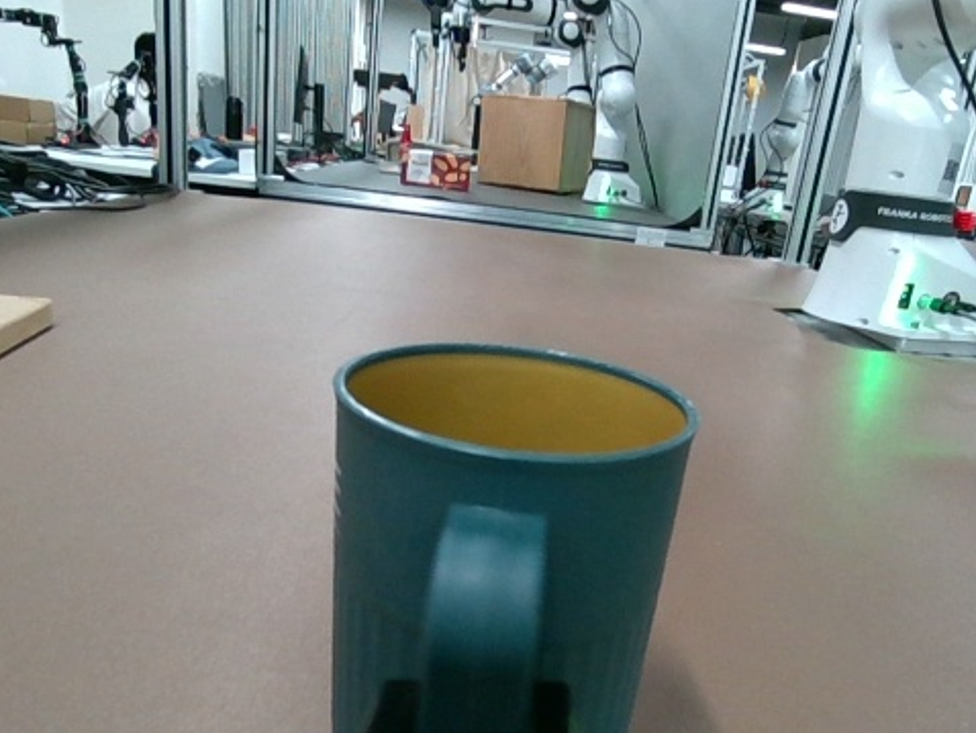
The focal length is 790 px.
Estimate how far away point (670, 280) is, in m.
1.084
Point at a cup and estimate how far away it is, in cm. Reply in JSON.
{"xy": [511, 476], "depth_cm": 14.3}
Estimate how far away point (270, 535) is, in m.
0.294
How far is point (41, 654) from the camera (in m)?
0.216
